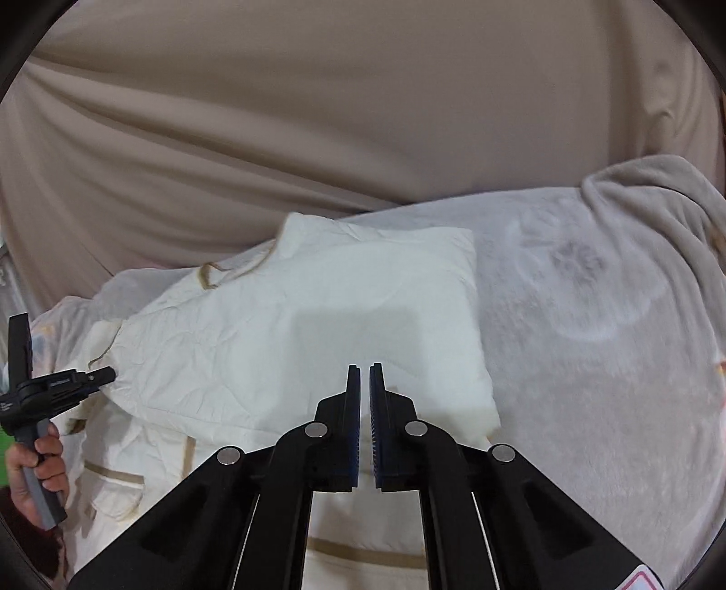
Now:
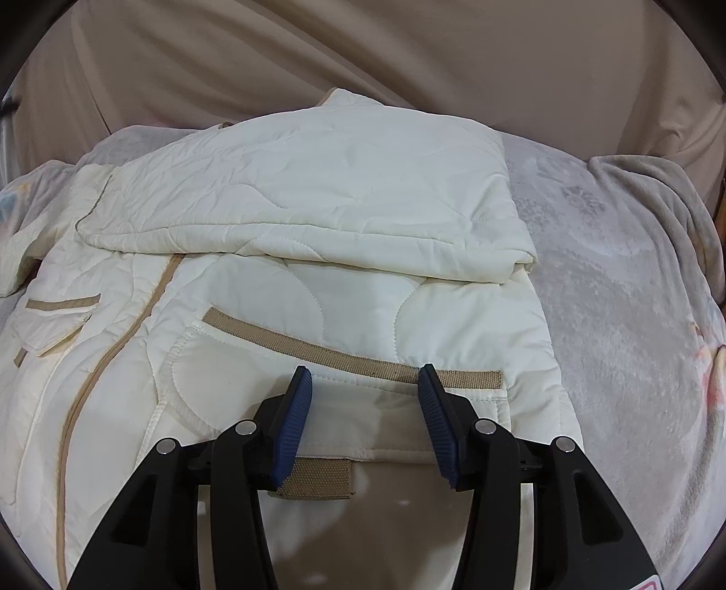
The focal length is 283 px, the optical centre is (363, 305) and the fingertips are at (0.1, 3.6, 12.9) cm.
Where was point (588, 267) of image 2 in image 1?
[580, 375]
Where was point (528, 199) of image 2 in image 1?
[508, 302]
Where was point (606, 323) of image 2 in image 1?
[595, 444]
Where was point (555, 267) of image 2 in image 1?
[533, 400]
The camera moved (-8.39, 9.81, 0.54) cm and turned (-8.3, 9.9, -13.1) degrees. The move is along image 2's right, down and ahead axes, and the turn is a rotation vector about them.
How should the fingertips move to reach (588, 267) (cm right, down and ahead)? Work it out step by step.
In image 1: (580, 375)
Lens distortion: too large to triangulate
Depth ≈ 20.1 cm
Right of the camera ≈ 21.0 cm
Down from the camera ≈ -3.5 cm
From the fingertips = (right, down, depth) − fingertips = (21.0, -3.5, 20.1) − (0.1, 3.6, 12.9) = (20.9, -7.1, 7.2) cm
Would closing now pinch that exact spot? no
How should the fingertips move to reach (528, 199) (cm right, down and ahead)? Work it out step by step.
In image 1: (508, 302)
Lens distortion: too large to triangulate
Depth ≈ 25.3 cm
Right of the camera ≈ 17.9 cm
Down from the camera ≈ -11.5 cm
From the fingertips = (right, down, depth) − fingertips = (17.9, -11.5, 25.3) − (0.1, 3.6, 12.9) = (17.8, -15.1, 12.4) cm
Would closing now pinch that exact spot? no
